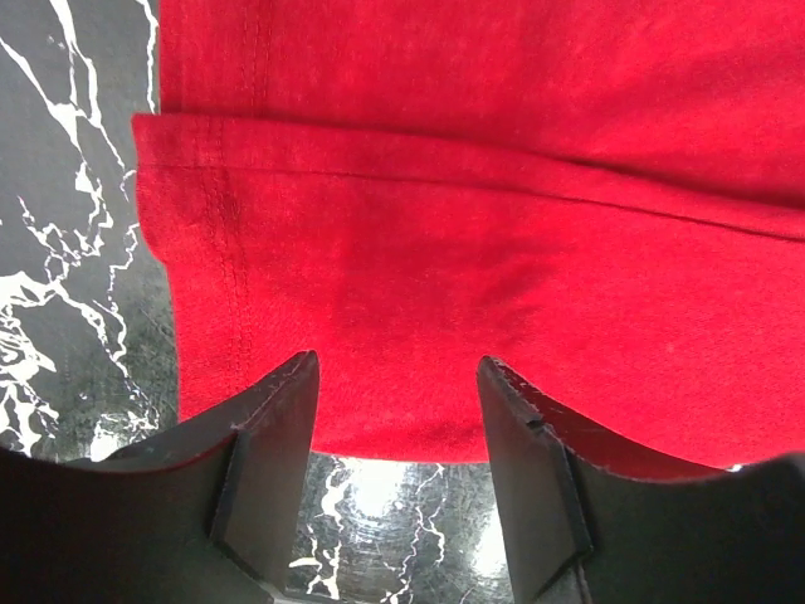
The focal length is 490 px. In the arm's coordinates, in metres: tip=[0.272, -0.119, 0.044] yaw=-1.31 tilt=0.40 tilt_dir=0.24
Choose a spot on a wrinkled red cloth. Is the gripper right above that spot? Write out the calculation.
Wrinkled red cloth: at (409, 189)
Spot straight below the gripper: (398, 322)
Error right in the image: about 0.002 m
Error up in the image: about 0.048 m
Image right, in the arm's axes = (cos(yaw), sin(yaw)) = (cos(-1.31), sin(-1.31)) = (0.258, -0.966)
Image up, in the arm's axes = (-sin(yaw), cos(yaw)) = (0.966, 0.258)
Move = error right * image right + error up * image up = 0.002 * (0.258, -0.966) + 0.048 * (0.966, 0.258) = (0.047, 0.010) m
New position = tip + move = (0.272, -0.119) + (0.047, 0.010) = (0.319, -0.109) m
Distance to move = sqrt(0.047^2 + 0.010^2) = 0.048 m
Lined up (within 0.02 m)? 0.048 >= 0.02, so no
